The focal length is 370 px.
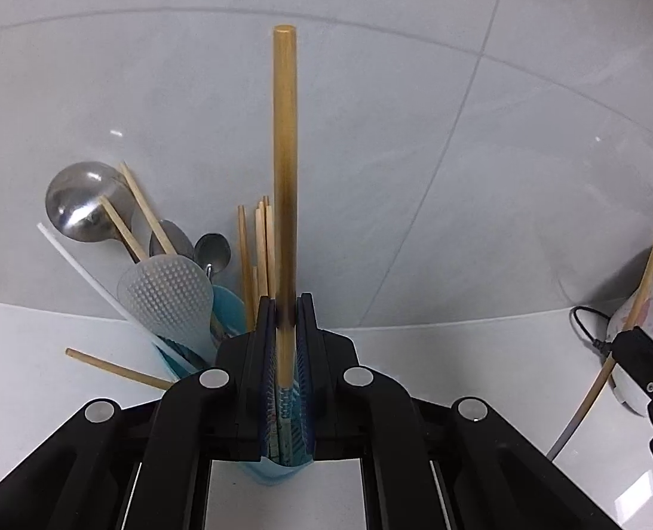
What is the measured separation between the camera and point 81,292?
0.34m

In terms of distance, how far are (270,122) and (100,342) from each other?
12.69 inches

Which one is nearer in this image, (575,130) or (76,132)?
(76,132)

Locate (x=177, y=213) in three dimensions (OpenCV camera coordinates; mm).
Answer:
(-118, -39, 273)

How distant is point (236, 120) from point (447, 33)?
0.15m

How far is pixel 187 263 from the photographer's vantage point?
0.23 metres

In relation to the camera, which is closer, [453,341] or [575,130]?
[575,130]

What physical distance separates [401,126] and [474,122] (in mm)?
60

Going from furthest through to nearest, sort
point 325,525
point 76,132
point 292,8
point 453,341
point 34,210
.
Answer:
point 453,341 > point 325,525 > point 34,210 > point 76,132 > point 292,8

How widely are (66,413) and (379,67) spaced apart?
43.3 centimetres

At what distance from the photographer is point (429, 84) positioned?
0.22 m

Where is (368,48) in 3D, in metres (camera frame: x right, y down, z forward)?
(0.029, -0.131, 0.196)

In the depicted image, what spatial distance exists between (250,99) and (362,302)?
262 millimetres

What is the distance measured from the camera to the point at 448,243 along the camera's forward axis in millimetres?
354

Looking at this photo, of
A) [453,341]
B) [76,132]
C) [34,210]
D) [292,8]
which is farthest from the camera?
[453,341]

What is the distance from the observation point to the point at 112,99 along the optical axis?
0.19 m

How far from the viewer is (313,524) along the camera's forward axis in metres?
0.30

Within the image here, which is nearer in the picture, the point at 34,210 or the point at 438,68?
the point at 438,68

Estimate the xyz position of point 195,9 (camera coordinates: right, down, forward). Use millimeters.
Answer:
(-70, -142, 159)

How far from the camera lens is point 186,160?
0.24m

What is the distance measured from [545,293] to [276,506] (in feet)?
1.51

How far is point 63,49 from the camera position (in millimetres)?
153

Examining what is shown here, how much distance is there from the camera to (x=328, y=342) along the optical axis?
9.5cm
